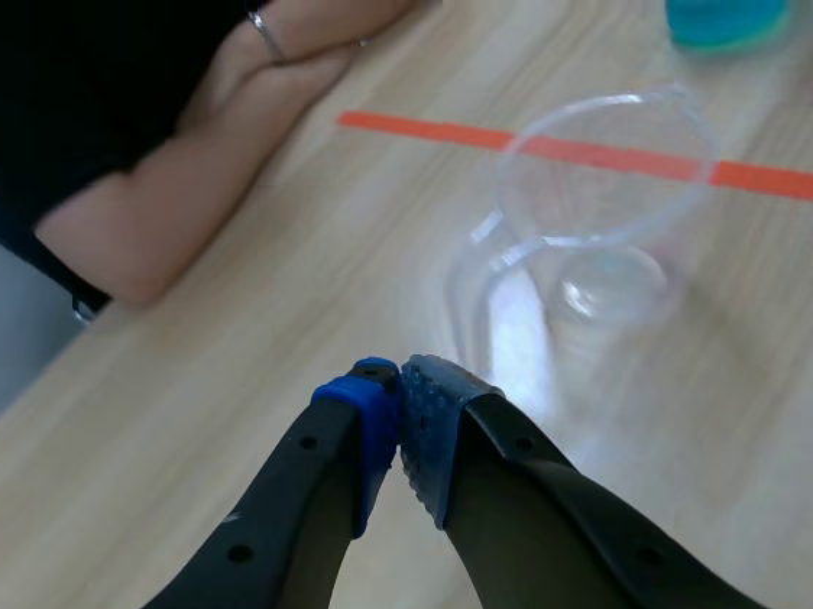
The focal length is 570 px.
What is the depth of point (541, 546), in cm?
6.7
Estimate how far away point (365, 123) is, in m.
0.50
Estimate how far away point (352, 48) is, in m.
0.59
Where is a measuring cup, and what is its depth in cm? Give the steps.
Location: (599, 187)
Edges: (455, 263), (709, 179)
Size in the image = sqrt((709 - 455)**2 + (263 - 179)**2) = 268 px
Real size ~ 15.5 cm
Distance from the camera = focal length * real size / size in the image = 570 * 15.5 / 268 = 33.0 cm
